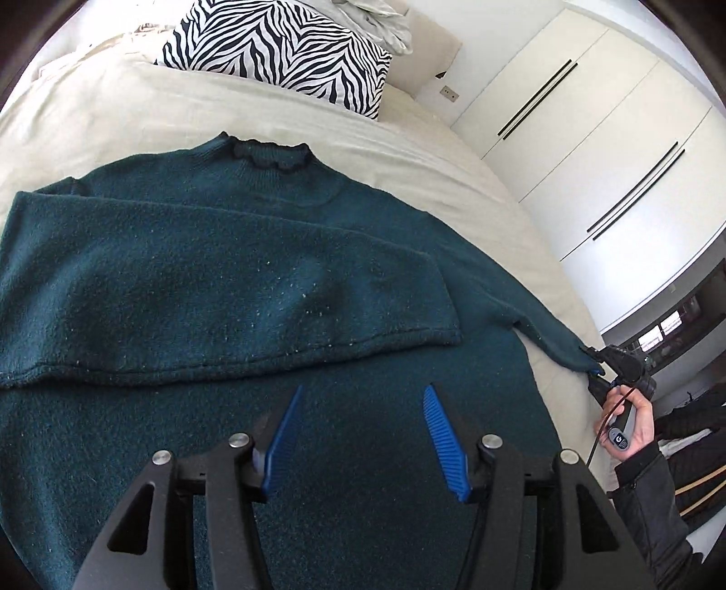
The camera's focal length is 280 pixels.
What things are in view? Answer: A dark teal sweater on a bed, a zebra-striped pillow, white cabinets, a wall socket, and a hand holding a gripper device.
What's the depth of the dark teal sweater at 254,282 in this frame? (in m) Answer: 0.164 meters
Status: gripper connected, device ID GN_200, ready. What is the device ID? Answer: GN_200
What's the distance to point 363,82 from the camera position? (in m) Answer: 0.525 meters
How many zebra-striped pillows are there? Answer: One
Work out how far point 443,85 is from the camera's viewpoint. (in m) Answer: 1.526 meters
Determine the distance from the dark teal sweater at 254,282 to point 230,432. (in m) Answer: 0.092 meters
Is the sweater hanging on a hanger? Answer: No, it's lying on the bed.
